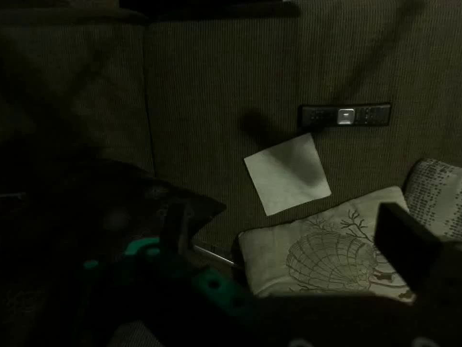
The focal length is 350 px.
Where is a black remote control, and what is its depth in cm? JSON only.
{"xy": [358, 114], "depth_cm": 76.3}
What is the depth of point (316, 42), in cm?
74.1
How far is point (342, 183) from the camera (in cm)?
83.5
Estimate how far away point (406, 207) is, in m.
0.80
